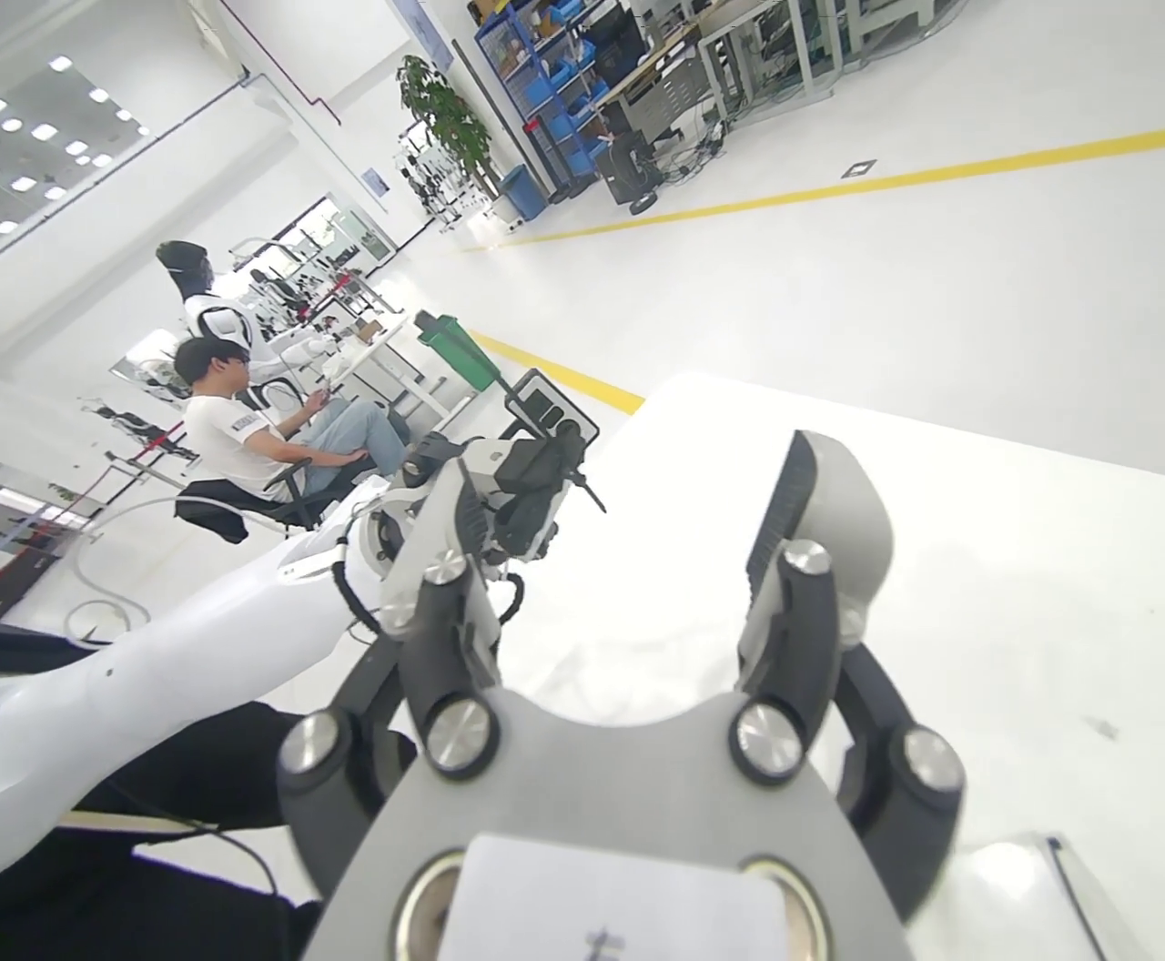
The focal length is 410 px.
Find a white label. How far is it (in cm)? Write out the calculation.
Position in the image: (528, 899)
Endpoints: (454, 897), (782, 897)
Size in the image = 782 - 454 = 328 px
Physical size ≈ 3.5 cm
Depth = focal length × physical size / size in the image = 410 × 3.5 / 328 = 4.4 cm
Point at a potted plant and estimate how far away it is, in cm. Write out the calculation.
Position in the image: (426, 95)
Endpoints: (436, 139), (469, 109)
Size in the image = √((469 - 436)² + (139 - 109)²) = 45 px
Physical size ≈ 49.7 cm
Depth = focal length × physical size / size in the image = 410 × 49.7 / 45 = 452.8 cm
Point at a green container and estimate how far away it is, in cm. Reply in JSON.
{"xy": [447, 338], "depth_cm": 248.1}
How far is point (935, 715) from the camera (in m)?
0.269
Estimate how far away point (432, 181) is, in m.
5.320
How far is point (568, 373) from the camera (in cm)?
227.9
